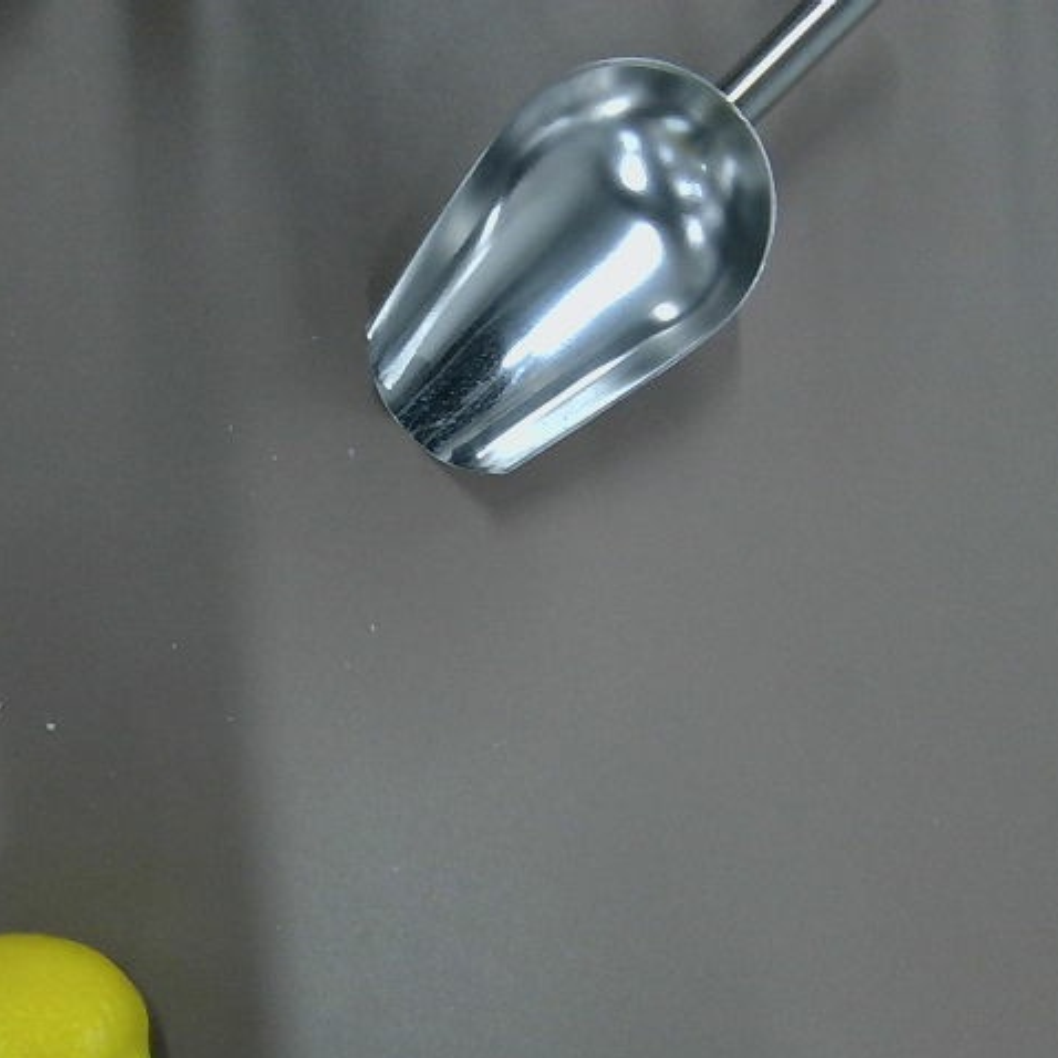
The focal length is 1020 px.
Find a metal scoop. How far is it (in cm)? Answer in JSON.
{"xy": [598, 244], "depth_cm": 34.8}
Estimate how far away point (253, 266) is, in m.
0.365
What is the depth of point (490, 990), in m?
0.371
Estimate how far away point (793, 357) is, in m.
0.374
